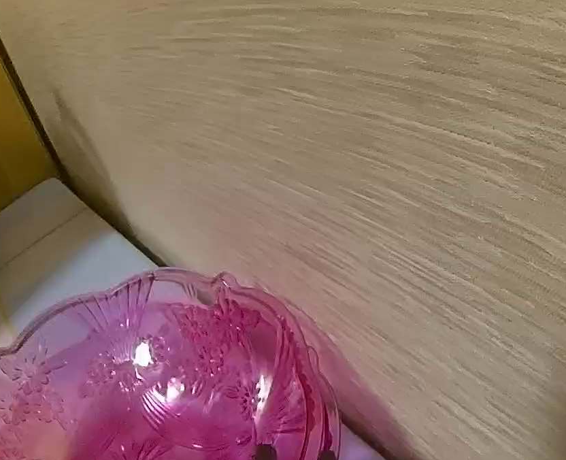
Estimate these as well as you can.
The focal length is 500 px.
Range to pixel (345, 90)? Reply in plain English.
It's roughly 114 mm from the lens.
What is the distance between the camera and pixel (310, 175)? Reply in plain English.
About 149 mm.
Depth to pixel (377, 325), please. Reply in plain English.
Around 165 mm.
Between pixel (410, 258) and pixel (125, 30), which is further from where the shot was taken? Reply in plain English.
That's pixel (125, 30).
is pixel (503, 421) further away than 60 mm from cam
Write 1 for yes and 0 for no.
1
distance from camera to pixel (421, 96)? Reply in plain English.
About 96 mm.
